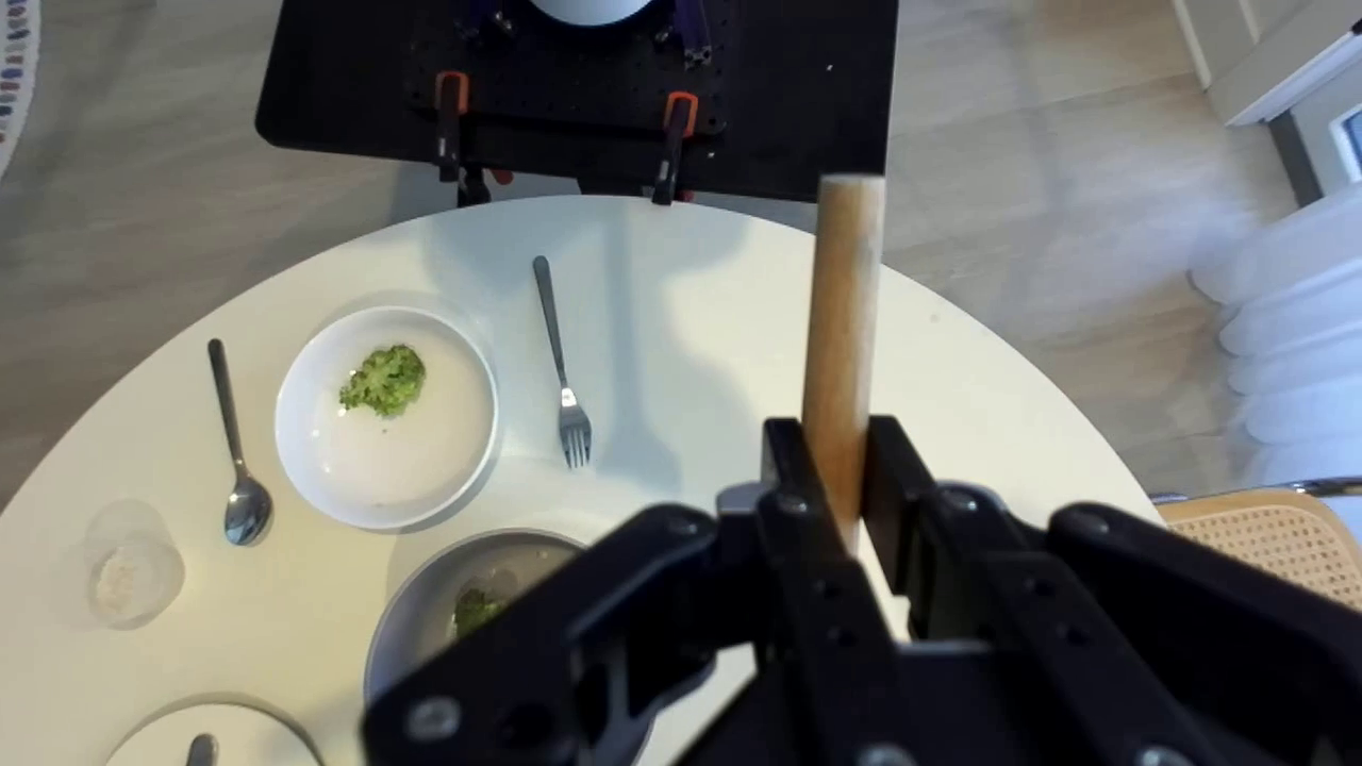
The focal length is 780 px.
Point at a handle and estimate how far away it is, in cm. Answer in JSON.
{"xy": [848, 243], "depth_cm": 15.4}
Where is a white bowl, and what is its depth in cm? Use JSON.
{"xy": [380, 471], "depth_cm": 66.2}
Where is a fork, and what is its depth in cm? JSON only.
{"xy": [575, 423], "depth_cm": 67.3}
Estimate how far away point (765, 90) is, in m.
0.75
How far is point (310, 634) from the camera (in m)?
0.65
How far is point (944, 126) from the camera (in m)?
1.57
